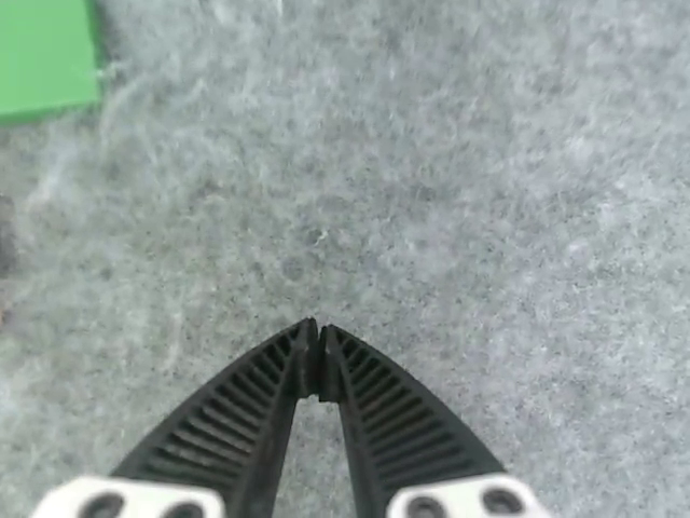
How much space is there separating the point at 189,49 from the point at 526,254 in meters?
0.117

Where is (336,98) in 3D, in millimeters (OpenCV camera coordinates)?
(-6, -48, 146)

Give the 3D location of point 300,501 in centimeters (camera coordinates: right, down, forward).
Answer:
(-1.5, 6.7, 13.5)

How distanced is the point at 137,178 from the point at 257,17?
5.9 cm

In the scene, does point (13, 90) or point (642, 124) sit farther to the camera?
point (642, 124)

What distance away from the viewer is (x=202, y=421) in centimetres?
9.0

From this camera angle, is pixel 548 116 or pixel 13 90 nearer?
pixel 13 90

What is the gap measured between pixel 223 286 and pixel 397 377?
5.9 centimetres

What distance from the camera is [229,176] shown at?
0.457ft

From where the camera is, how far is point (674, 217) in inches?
6.17

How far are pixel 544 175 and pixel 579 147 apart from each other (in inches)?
0.59

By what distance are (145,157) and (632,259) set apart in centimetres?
15.0

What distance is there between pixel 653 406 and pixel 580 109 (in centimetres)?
9.5

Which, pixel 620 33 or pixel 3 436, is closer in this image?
pixel 3 436

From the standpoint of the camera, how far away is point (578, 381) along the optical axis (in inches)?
5.85

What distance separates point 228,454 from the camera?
0.274 ft

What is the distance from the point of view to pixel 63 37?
130 mm

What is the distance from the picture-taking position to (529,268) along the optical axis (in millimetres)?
149

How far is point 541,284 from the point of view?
0.149m

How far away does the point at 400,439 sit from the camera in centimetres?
8.7

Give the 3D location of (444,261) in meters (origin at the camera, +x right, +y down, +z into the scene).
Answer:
(0.027, 0.001, 0.146)
